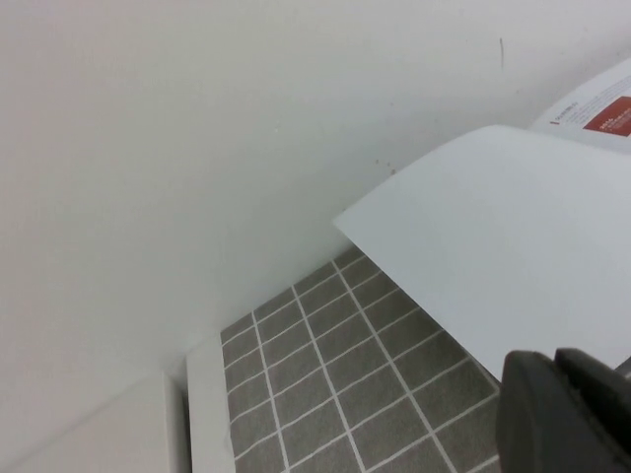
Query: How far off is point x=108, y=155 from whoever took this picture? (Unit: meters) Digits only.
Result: 0.488
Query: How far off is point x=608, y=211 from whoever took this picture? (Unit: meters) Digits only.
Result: 0.398
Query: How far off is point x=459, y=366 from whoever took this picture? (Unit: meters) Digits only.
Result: 0.406
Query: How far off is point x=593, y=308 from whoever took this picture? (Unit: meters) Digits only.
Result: 0.328
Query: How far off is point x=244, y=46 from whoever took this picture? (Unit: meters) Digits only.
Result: 0.485
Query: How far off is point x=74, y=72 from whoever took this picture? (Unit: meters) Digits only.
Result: 0.450
